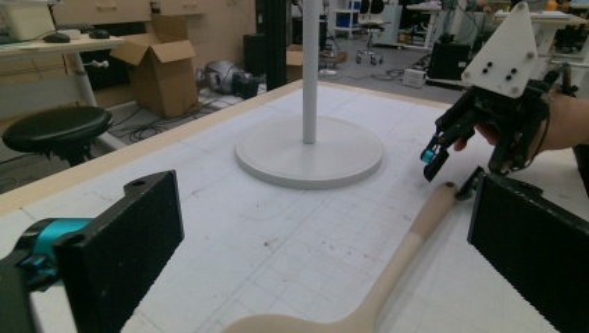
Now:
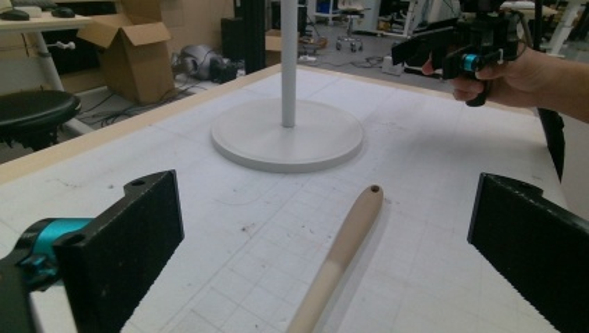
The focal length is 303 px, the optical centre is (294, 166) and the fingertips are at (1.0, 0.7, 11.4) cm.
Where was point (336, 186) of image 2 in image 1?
[356, 203]
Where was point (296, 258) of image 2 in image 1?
[317, 274]
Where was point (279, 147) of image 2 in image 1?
[301, 164]
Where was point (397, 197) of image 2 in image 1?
[417, 215]
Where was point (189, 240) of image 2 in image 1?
[214, 253]
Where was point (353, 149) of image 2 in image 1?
[373, 165]
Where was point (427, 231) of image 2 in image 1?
[447, 249]
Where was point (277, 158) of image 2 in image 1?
[298, 175]
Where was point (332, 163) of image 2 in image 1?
[352, 179]
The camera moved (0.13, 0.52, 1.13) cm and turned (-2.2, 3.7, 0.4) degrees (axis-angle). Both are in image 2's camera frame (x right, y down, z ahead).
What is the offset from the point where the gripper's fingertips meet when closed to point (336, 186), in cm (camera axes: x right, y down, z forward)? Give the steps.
Same point in image 1: (356, 203)
Lens distortion: small
Corrected for the turn = (356, 203) rotated by (2.2, -3.7, -0.4) degrees = (336, 191)
Shift in y = 191 - 186 = 5 px, too small to triangulate
Estimated depth ~ 32.6 cm
Right of the camera = (x - centre x) * depth / focal length = (336 - 294) * 32.6 / 303 = 4.5 cm
Down from the camera = (y - centre y) * depth / focal length = (186 - 166) * 32.6 / 303 = 2.2 cm
Offset = (right, down, depth) - fingertips = (4.5, 2.2, 32.6) - (1.0, 0.7, 11.4) = (3.5, 1.5, 21.2) cm
If I closed now, would that point be between the fingertips? no
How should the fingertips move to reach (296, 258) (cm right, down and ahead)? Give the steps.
Same point in image 1: (317, 274)
Lens distortion: small
Corrected for the turn = (317, 274) rotated by (2.2, -3.7, -0.4) degrees = (298, 261)
Shift in y = 261 - 258 = 3 px, too small to triangulate
Estimated depth ~ 24.1 cm
Right of the camera = (x - centre x) * depth / focal length = (296 - 294) * 24.1 / 303 = 0.2 cm
Down from the camera = (y - centre y) * depth / focal length = (258 - 166) * 24.1 / 303 = 7.3 cm
Offset = (right, down, depth) - fingertips = (0.2, 7.3, 24.1) - (1.0, 0.7, 11.4) = (-0.8, 6.6, 12.7) cm
If I closed now, would that point be between the fingertips? no
